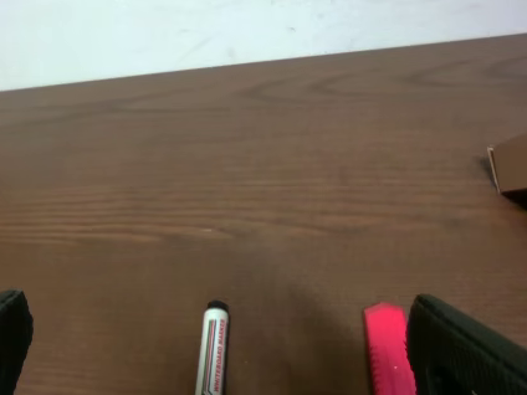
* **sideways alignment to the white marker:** 2 millimeters left.
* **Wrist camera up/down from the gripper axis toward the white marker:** Down.
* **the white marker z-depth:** 232 millimeters.
